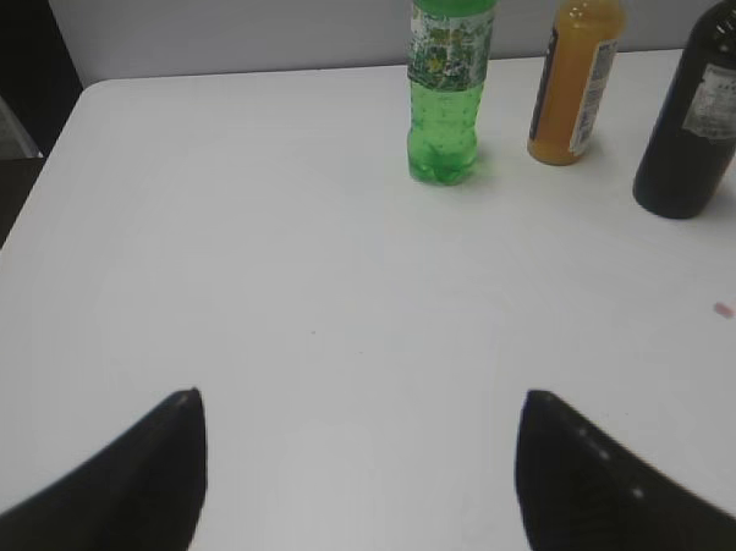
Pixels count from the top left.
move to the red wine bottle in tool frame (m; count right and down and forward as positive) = (0.241, -0.006, 0.338)
